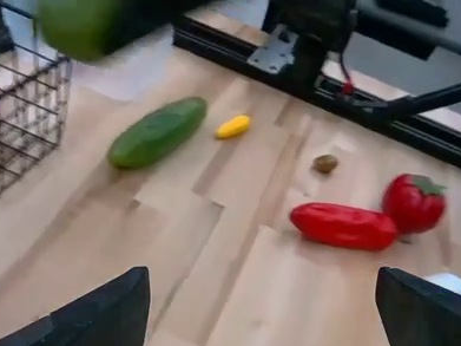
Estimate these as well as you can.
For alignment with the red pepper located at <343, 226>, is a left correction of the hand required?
no

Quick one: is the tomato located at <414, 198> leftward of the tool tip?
no

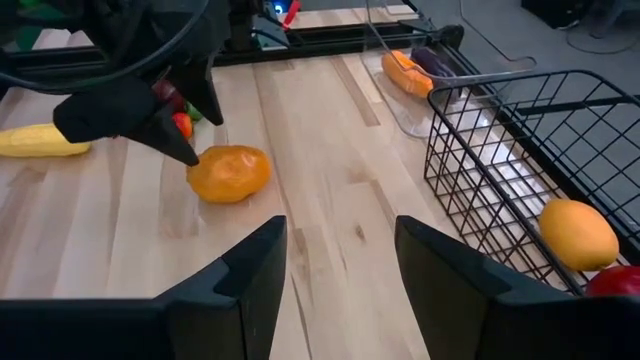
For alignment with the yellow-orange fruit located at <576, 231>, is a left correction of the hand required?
no

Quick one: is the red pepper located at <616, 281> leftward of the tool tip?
no

